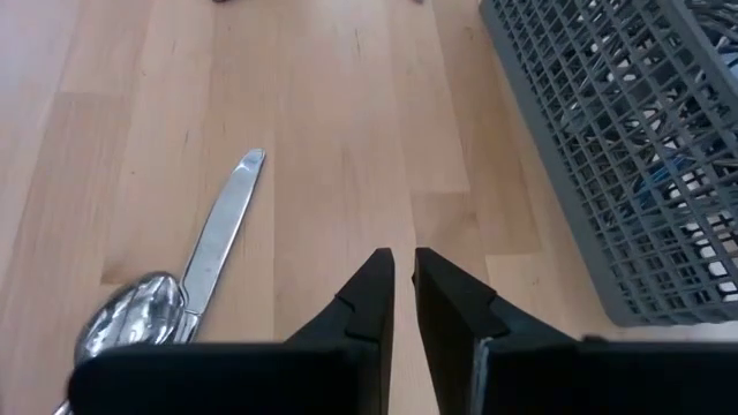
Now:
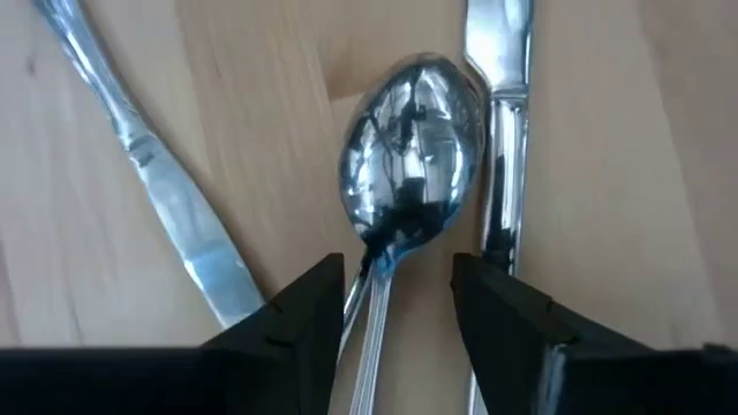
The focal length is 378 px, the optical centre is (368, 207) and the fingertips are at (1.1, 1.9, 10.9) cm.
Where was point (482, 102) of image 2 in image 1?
[181, 307]
